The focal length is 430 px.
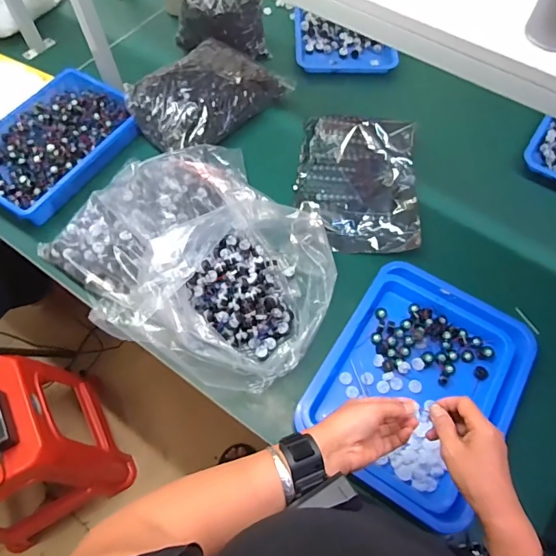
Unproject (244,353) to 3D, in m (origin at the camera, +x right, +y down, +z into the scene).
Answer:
(-0.058, 0.133, 0.761)

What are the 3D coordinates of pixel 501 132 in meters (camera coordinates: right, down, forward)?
(0.497, -0.324, 0.966)

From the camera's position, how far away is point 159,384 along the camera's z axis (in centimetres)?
140.8

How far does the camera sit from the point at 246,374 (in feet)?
2.412

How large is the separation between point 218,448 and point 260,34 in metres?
1.202

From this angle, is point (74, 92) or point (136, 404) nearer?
point (74, 92)

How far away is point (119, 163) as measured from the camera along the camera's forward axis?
980 millimetres

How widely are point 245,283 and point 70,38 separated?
0.920 metres

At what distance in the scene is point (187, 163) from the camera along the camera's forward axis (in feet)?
2.686

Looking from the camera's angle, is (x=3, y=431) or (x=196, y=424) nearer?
(x=3, y=431)

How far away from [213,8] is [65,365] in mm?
1207

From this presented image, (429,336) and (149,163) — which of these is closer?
(429,336)

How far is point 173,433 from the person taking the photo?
1389 mm

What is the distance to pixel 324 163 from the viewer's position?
93.7 cm

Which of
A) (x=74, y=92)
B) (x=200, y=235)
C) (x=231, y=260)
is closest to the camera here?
(x=200, y=235)

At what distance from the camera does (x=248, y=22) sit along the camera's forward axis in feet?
3.535

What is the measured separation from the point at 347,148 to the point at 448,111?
27.0 centimetres

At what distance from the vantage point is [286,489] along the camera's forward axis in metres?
0.416

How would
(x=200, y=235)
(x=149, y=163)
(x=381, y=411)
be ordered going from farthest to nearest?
(x=149, y=163) → (x=200, y=235) → (x=381, y=411)

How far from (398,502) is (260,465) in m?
0.326

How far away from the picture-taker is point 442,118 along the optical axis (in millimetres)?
1013

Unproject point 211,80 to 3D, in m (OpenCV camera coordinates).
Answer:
(-0.146, -0.432, 0.950)

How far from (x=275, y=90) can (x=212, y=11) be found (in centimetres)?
23.3
